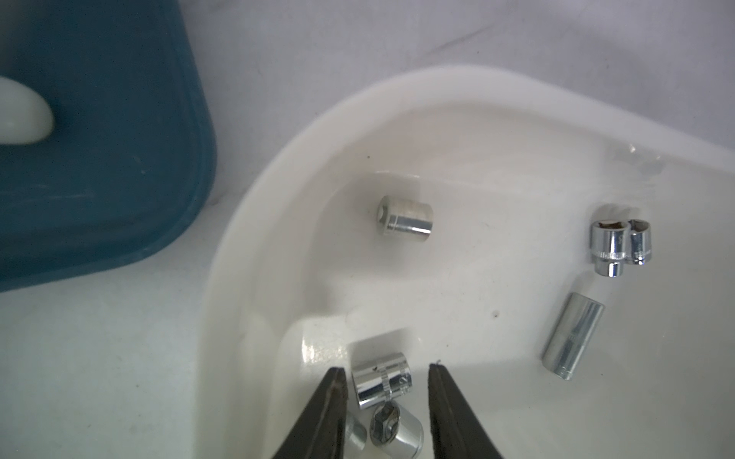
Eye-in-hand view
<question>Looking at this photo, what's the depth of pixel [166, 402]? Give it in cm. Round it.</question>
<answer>10 cm</answer>
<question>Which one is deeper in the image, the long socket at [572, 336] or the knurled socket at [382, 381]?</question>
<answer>The long socket</answer>
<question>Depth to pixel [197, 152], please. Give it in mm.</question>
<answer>85 mm</answer>
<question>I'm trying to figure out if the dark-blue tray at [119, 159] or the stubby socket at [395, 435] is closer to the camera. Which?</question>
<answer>The dark-blue tray</answer>
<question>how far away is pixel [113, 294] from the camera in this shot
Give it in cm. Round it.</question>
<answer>9 cm</answer>
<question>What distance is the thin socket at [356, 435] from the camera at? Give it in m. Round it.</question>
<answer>0.13 m</answer>
